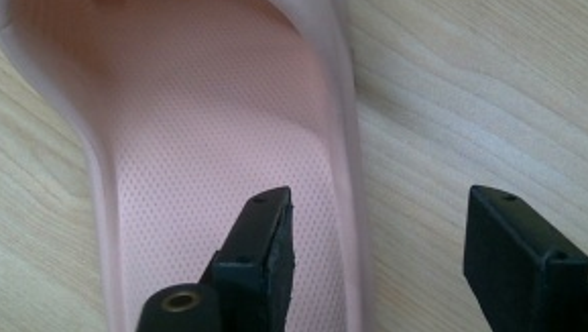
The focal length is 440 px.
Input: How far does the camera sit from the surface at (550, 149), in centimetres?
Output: 17.3cm
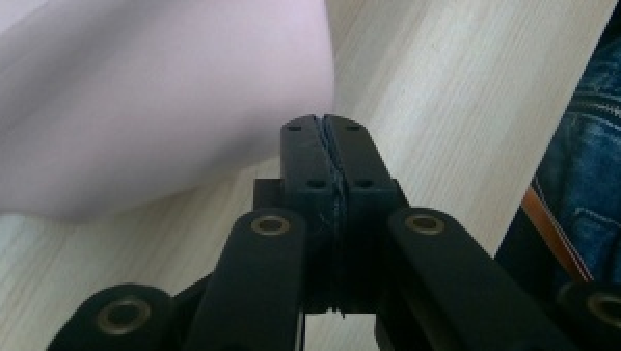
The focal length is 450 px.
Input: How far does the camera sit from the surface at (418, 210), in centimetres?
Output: 8.6cm
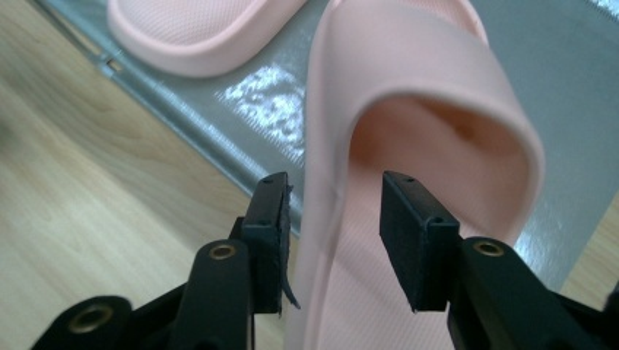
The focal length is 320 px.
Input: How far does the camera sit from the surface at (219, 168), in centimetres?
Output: 36.5cm
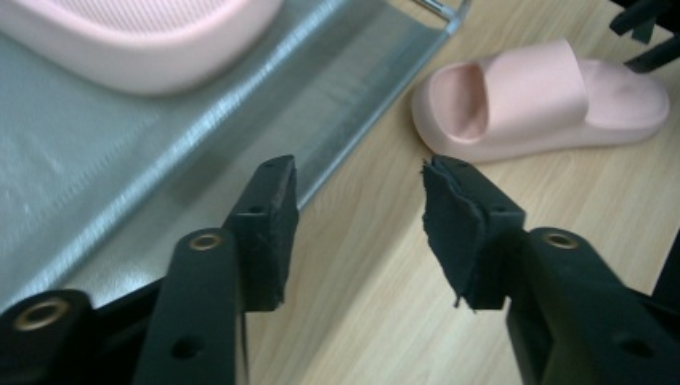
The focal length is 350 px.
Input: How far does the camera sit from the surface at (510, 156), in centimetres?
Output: 33.1cm
